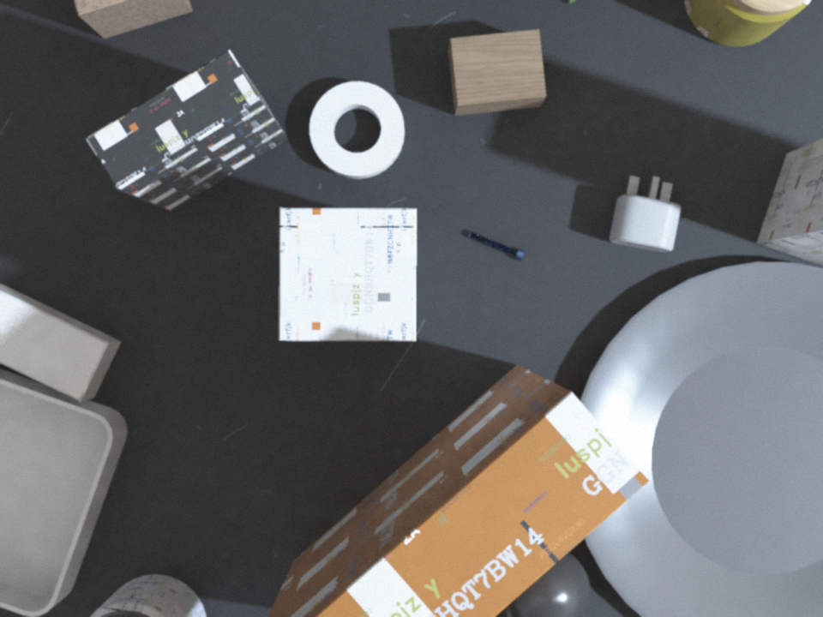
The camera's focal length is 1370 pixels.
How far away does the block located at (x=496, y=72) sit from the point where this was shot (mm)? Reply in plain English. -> Relative to the camera, the block located at (x=496, y=72) sits at a depth of 869 millimeters.
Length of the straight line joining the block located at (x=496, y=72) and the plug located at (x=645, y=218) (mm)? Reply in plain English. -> The actual distance between the block located at (x=496, y=72) and the plug located at (x=645, y=218) is close to 133 millimeters.
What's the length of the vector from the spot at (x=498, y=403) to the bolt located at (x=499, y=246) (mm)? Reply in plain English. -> In the real scene, the spot at (x=498, y=403) and the bolt located at (x=499, y=246) are separated by 150 millimeters, point to point.
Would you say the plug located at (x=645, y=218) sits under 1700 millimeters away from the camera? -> Yes.
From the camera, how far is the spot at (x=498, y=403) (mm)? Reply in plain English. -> Along the camera's viewing axis, the spot at (x=498, y=403) is 792 millimeters out.
